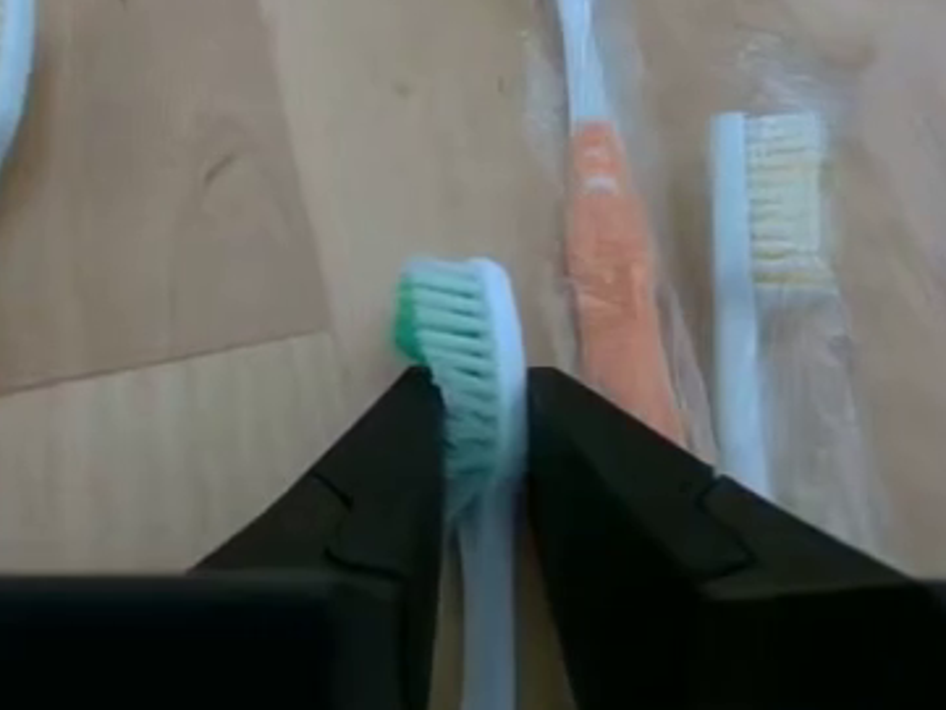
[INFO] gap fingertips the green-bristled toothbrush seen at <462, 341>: 0.3 in
